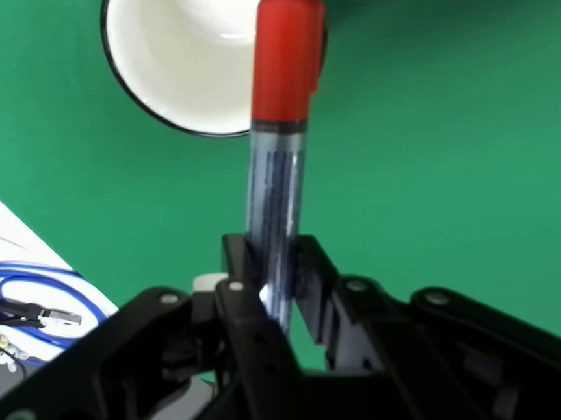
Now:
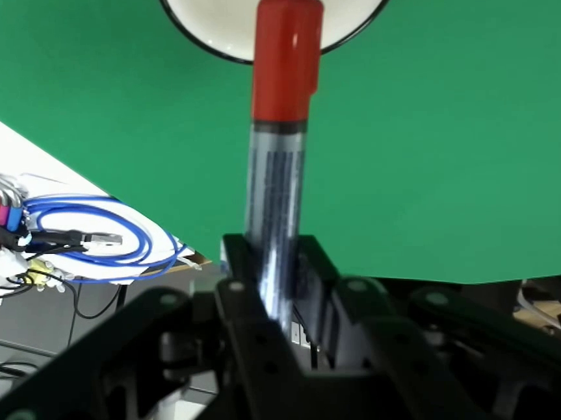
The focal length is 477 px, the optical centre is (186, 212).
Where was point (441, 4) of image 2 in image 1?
[387, 116]
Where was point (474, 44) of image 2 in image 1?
[421, 159]
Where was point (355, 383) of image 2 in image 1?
on the gripper
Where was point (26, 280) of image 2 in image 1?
out of view
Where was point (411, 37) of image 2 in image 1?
[361, 144]
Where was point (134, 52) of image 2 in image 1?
[105, 125]
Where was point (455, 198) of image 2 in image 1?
hidden
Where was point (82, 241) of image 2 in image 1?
[40, 315]
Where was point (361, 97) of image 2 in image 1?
[317, 196]
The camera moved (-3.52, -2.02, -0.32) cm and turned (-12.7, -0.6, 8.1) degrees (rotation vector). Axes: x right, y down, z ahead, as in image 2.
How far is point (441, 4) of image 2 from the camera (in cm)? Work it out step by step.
In image 1: (387, 116)
Lens distortion: small
Corrected for the turn = (387, 116) rotated by (12.7, 0.6, -8.1) degrees = (385, -33)
Shift in x = 385 − 441 = -56 px
Pixels from centre = 385 − 186 = 199 px
Depth = (focal length × move right − pixels from centre × move ahead) / shift = (477 × (-3.52) − 199 × (-0.32)) / (-56) = (-1679.04 − (-63.68)) / (-56) = -1615.36 / (-56) = 28.8 cm
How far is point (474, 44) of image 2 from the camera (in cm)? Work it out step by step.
In image 1: (421, 159)
Lens distortion: small
Corrected for the turn = (421, 159) rotated by (12.7, 0.6, -8.1) degrees = (423, 11)
Shift in x = 423 − 474 = -51 px
Pixels from centre = 423 − 186 = 237 px
Depth = (focal length × move right − pixels from centre × move ahead) / shift = (477 × (-3.52) − 237 × (-0.32)) / (-51) = (-1679.04 − (-75.84)) / (-51) = -1603.2 / (-51) = 31.4 cm
